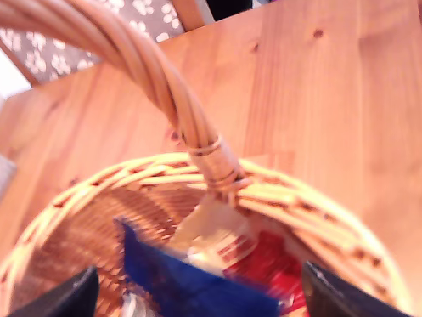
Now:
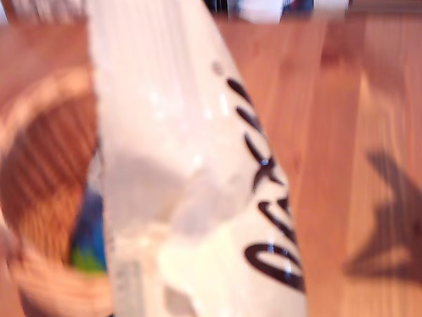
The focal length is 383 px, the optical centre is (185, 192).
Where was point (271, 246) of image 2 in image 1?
moved
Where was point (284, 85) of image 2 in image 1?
[374, 69]
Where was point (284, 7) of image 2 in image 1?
out of view
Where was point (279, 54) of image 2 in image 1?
[352, 25]
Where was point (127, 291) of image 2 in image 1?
moved
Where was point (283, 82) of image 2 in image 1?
[370, 65]
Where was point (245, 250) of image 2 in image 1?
moved
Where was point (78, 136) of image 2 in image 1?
[106, 249]
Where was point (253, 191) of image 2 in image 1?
moved
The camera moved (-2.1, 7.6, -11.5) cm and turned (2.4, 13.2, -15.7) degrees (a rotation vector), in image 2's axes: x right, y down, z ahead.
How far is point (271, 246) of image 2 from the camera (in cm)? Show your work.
Match in image 1: it moved, so can't triangulate
Depth by eye ~ 6.8 cm
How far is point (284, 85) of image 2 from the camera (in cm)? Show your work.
Match in image 1: (374, 69)
Lens distortion: small
Without the rotation = (374, 69) rotated by (-2.4, -13.2, 15.7) degrees = (294, 135)
Disparity in y = 135 - 85 = 50 px
Pixels from centre = 135 - 192 = -57 px
Depth = (focal length * move down - pixels from centre * move ahead) / disparity = (383 * 7.6 - (-57) * (-11.5)) / 50 = (2910.8 - 655.5) / 50 = 2255.3 / 50 = 45.1 cm
